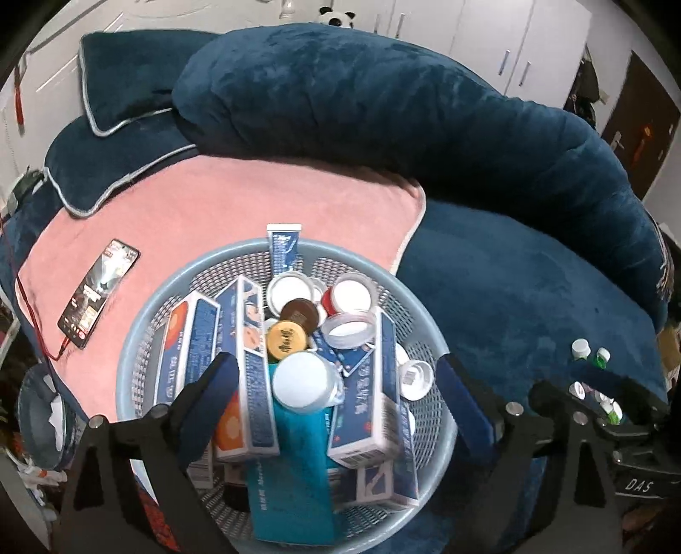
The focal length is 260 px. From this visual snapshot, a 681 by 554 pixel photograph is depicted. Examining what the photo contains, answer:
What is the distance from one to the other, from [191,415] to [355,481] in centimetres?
11.2

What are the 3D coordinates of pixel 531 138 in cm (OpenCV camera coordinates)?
(34.9, -26.5, 32.6)

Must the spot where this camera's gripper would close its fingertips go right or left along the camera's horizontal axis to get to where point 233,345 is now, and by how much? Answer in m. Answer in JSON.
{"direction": "left", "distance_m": 0.065}

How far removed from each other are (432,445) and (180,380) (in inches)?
6.77

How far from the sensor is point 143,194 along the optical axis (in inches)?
13.25

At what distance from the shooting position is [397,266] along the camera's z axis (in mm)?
333

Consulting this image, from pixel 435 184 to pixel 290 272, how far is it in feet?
1.328

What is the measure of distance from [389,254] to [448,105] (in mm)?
284

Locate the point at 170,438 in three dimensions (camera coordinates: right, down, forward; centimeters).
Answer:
(-5.1, 4.6, 5.7)

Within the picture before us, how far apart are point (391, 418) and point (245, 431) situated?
0.082 m

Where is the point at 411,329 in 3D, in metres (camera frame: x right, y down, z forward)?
(0.061, 0.038, 0.214)

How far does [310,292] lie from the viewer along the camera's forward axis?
0.669ft

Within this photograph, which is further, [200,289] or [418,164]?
[418,164]

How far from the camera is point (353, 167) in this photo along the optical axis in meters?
0.503

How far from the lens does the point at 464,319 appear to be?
0.300 m

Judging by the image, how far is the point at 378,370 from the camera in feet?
0.529

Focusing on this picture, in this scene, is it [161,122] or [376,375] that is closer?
[376,375]

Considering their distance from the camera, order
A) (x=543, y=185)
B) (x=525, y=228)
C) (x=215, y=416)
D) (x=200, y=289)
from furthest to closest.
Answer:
(x=525, y=228)
(x=543, y=185)
(x=200, y=289)
(x=215, y=416)

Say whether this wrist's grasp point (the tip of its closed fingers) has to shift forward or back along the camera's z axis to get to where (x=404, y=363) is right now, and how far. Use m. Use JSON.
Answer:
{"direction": "forward", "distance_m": 0.062}

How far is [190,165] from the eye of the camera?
417 mm

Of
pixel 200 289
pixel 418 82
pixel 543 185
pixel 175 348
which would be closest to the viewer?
pixel 175 348

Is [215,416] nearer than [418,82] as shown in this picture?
Yes

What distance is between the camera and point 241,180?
414 mm

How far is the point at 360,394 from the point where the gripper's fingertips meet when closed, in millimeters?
39

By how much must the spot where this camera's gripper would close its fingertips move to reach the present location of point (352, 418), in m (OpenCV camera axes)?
(0.007, 0.043, 0.008)

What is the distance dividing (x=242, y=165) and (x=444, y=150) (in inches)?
14.83

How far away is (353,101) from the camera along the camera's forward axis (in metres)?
0.364
